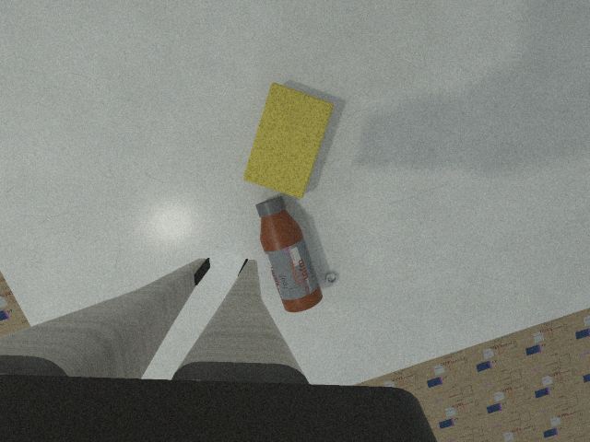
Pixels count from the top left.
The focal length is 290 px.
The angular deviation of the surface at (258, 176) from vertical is 90 deg.
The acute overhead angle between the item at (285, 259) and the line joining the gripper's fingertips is 71 deg.
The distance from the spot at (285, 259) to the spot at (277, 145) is 4 inches.
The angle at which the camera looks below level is 80 deg.
